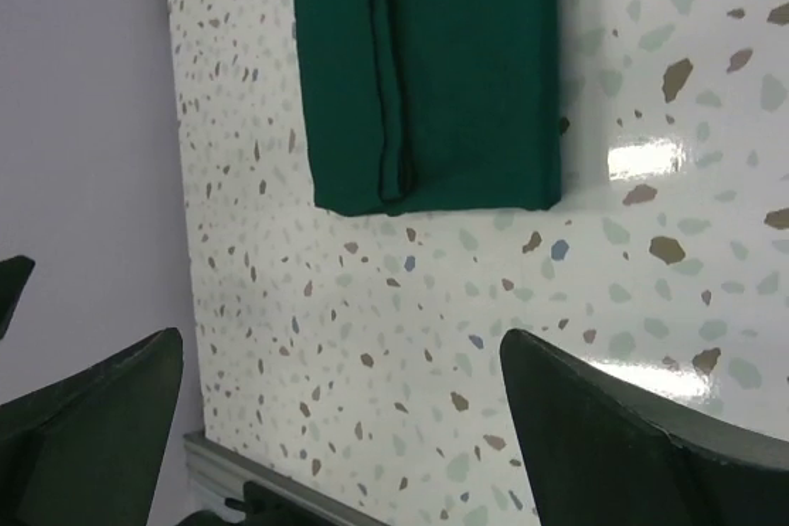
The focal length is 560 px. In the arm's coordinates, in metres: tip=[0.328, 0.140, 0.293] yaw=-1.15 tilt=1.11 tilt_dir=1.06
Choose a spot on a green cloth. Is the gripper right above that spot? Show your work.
Green cloth: pixel (425, 20)
Where the gripper would land: (705, 277)
Error right in the image ≈ -0.185 m
Error up in the image ≈ 0.188 m
Image right, in the arm's axes = (cos(yaw), sin(yaw)) = (cos(-1.15), sin(-1.15)) = (0.408, -0.913)
Image up, in the arm's axes = (-sin(yaw), cos(yaw)) = (0.913, 0.408)
Move = error right * image right + error up * image up = -0.185 * (0.408, -0.913) + 0.188 * (0.913, 0.408) = (0.096, 0.246) m
Goal = tip + move = (0.328, 0.140) + (0.096, 0.246) = (0.424, 0.386) m
Distance to move = sqrt(0.096^2 + 0.246^2) = 0.264 m
Lined up (within 0.02 m)? 0.264 >= 0.02, so no
